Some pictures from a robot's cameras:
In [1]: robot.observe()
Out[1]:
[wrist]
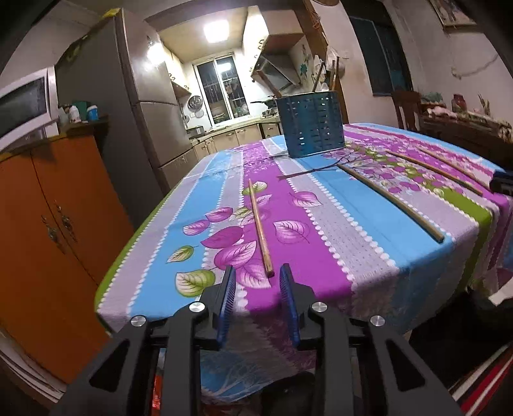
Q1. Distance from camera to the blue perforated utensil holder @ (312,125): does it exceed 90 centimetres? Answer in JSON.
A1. {"result": false}

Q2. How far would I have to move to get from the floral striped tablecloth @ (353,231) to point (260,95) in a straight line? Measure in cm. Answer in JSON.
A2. {"result_cm": 372.3}

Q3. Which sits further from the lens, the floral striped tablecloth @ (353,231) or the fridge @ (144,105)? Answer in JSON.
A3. {"result": "fridge"}

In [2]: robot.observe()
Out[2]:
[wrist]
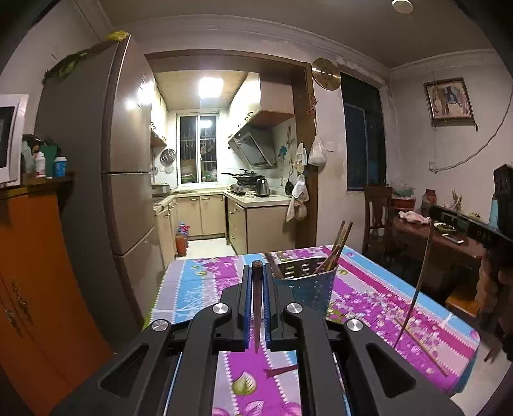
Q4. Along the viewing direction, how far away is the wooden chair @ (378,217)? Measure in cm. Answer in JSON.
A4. {"result_cm": 187.7}

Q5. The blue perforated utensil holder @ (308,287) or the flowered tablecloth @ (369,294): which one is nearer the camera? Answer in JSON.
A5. {"result": "blue perforated utensil holder"}

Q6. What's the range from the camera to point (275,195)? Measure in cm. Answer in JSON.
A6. {"result_cm": 223.1}

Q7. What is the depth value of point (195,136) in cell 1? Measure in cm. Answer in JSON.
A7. {"result_cm": 279.3}

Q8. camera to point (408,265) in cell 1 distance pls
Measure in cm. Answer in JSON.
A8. {"result_cm": 11.6}

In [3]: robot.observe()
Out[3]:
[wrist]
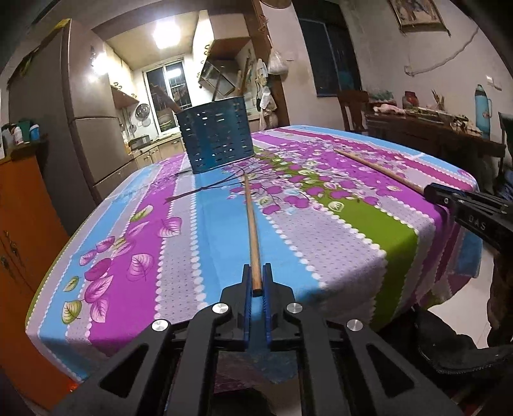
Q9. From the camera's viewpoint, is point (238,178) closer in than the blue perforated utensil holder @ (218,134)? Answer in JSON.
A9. {"result": true}

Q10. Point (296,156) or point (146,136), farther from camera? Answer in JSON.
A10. {"result": "point (146,136)"}

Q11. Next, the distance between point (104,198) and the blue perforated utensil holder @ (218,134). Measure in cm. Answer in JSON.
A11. {"result_cm": 76.0}

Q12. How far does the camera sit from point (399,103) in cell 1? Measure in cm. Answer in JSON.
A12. {"result_cm": 133.7}

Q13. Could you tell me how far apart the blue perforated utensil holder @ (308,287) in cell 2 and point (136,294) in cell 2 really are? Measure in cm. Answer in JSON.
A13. {"result_cm": 81.1}

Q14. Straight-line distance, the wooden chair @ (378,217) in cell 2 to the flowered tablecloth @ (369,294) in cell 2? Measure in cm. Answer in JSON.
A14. {"result_cm": 174.4}

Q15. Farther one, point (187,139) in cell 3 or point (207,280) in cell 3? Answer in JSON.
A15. {"result": "point (187,139) in cell 3"}

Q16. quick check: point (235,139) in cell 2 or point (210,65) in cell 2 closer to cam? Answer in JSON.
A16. {"result": "point (210,65) in cell 2"}

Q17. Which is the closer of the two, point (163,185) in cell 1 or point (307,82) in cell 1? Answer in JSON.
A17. {"result": "point (163,185) in cell 1"}

